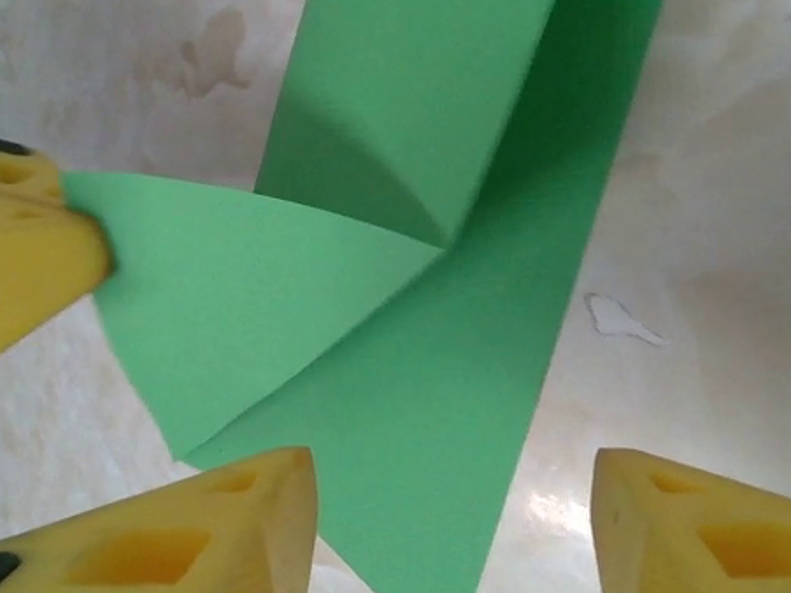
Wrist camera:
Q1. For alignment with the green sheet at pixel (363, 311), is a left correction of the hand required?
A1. Yes.

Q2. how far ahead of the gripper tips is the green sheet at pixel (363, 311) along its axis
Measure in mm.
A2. Approximately 41 mm.

